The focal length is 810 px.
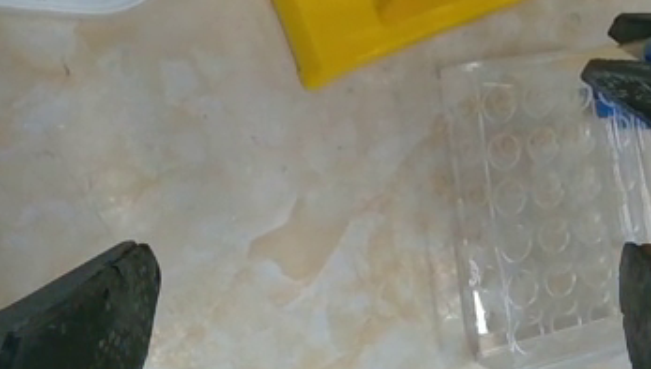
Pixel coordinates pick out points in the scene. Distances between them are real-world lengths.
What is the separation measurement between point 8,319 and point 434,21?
0.253 meters

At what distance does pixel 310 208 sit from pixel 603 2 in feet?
0.570

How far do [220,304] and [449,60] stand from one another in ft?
0.462

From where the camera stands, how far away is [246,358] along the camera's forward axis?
1.063 ft

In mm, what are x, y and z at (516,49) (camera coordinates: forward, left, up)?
(361, -87, 61)

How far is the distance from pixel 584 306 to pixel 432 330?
7.9 cm

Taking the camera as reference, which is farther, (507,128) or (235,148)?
(507,128)

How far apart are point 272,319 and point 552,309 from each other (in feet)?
0.433

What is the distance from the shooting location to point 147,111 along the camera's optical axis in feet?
1.013

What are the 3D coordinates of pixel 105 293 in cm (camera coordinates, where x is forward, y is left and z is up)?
(12.7, 3.3, -1.6)

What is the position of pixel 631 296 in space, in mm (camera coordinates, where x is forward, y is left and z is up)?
(140, -54, -20)

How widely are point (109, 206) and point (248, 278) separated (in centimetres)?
6.0

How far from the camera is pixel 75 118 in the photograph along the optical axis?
0.301m

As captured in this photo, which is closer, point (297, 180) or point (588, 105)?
point (297, 180)

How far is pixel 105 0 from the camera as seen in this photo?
29.2cm

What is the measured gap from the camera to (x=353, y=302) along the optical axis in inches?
13.31

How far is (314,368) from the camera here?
333 millimetres

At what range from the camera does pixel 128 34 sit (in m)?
0.306

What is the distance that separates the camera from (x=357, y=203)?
1.106 ft

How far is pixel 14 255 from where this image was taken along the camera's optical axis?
0.971ft
